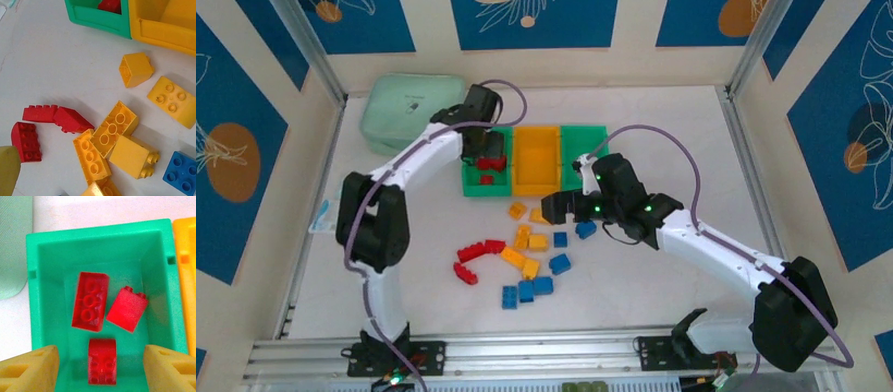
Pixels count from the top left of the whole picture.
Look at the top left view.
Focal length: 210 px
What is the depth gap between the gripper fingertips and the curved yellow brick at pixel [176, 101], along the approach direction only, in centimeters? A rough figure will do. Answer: 13 cm forward.
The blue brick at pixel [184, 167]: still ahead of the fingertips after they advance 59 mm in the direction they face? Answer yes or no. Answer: yes
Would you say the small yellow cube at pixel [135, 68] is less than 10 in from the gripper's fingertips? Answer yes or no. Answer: yes
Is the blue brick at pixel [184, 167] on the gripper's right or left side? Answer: right
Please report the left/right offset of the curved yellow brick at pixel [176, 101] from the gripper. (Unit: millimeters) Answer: I'd say 58 mm to the right.
